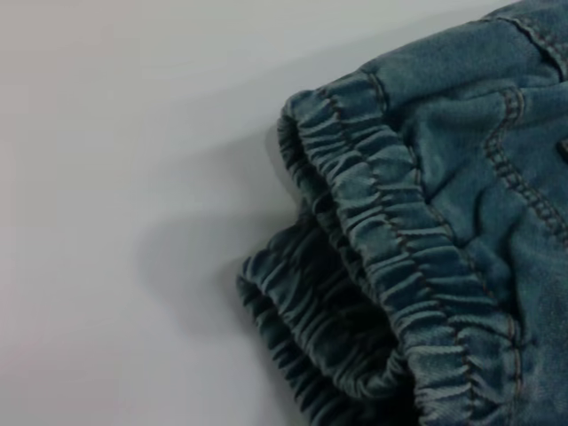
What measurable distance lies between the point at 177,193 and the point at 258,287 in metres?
0.060

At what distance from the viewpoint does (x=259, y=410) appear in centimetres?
20.7

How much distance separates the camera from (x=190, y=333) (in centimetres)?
21.6

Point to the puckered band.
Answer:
(390, 267)

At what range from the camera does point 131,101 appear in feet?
0.843

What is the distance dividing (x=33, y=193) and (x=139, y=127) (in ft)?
0.178

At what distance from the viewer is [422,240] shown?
183 millimetres

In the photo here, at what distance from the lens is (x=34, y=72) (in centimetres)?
26.0

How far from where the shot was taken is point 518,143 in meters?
0.223

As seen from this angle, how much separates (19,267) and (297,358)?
120 millimetres

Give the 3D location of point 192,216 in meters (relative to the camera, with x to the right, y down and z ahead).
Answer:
(-0.037, 0.001, 0.235)

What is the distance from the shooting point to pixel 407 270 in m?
0.178

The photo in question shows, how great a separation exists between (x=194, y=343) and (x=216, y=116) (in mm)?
107

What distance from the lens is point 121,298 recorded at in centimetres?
21.9

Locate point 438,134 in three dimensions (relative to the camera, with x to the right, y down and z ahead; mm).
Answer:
(61, -31, 206)
